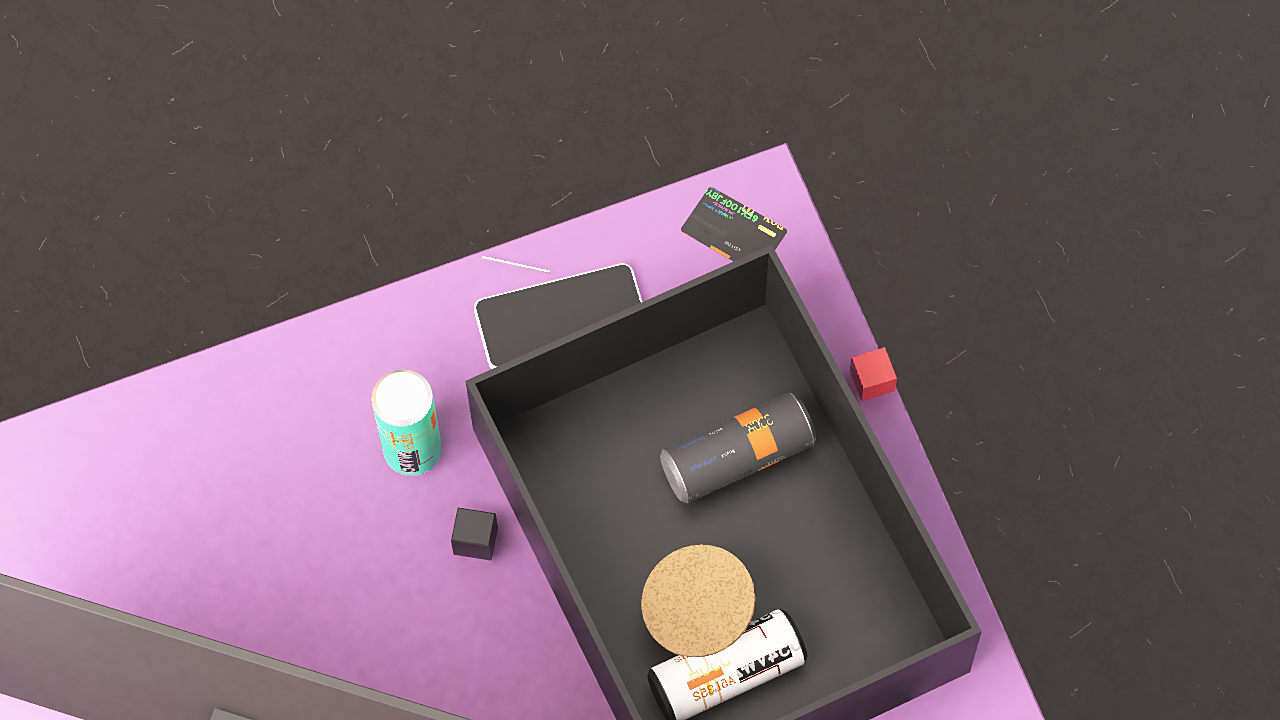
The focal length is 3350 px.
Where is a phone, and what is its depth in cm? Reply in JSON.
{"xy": [552, 310], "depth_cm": 307.9}
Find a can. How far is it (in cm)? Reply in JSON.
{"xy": [728, 668], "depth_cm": 290.0}
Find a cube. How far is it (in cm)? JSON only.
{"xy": [873, 374], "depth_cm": 302.6}
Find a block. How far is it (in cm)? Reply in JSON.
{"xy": [474, 534], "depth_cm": 296.3}
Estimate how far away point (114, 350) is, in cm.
405.7
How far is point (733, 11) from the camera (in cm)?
422.3
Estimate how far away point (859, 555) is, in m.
2.992
